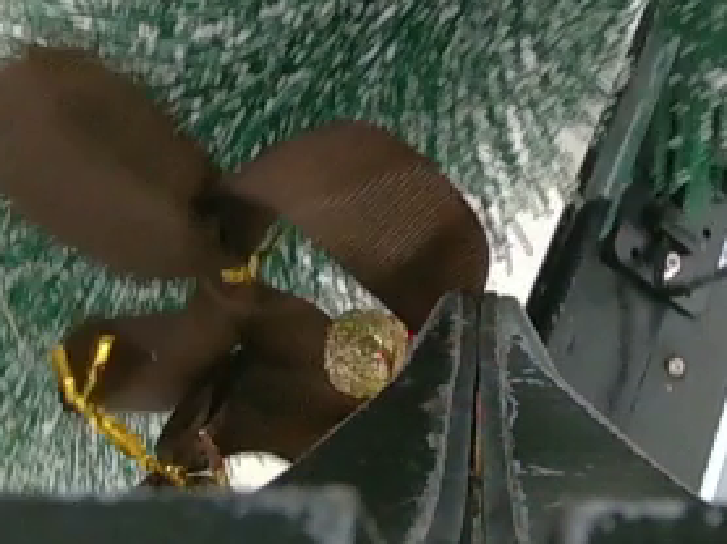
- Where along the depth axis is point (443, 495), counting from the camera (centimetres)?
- It's 8 centimetres away.
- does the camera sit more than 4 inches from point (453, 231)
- Yes
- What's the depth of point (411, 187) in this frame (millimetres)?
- It's about 170 millimetres away.
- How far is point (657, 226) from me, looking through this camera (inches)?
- 21 inches from the camera.
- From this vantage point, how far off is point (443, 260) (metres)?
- 0.17 metres or so.
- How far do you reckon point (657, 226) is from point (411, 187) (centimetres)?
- Approximately 41 centimetres.
